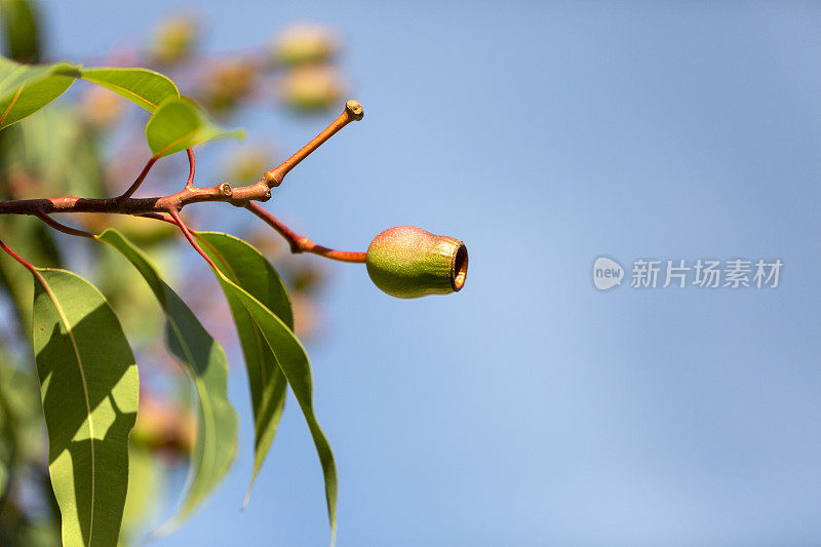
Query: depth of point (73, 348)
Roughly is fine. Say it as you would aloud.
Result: Thirty-three centimetres.
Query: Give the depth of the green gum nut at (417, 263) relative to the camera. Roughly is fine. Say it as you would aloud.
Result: Thirty-two centimetres.
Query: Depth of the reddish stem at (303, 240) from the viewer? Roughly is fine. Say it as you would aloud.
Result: Thirty-three centimetres.
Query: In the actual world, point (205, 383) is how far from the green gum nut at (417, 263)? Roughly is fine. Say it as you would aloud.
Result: Eight centimetres.
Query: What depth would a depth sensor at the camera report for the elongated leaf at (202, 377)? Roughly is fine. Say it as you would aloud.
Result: Thirty-four centimetres.
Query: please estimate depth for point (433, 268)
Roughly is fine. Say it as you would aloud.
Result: Thirty-two centimetres.
